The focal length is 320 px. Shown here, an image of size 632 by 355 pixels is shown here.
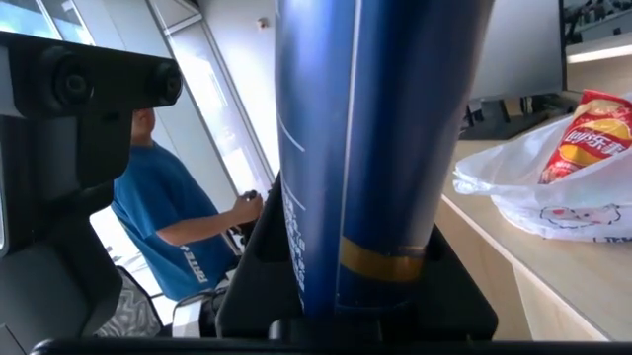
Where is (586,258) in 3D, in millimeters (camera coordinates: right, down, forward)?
(321, 98, 384)

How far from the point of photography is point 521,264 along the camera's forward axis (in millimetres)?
411

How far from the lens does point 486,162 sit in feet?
1.840

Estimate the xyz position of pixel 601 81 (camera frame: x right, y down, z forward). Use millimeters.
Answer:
(720, -242, 815)

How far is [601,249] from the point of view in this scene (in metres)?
0.387

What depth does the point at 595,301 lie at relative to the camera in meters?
0.328

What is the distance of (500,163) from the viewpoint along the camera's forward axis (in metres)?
0.552

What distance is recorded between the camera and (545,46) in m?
0.780

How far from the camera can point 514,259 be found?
424 millimetres

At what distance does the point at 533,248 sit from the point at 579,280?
0.256ft

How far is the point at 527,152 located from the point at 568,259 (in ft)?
0.659

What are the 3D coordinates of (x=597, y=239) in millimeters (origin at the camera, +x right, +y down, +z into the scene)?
(341, 76, 391)

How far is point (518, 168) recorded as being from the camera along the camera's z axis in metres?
0.539

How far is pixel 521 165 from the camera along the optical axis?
0.536 metres
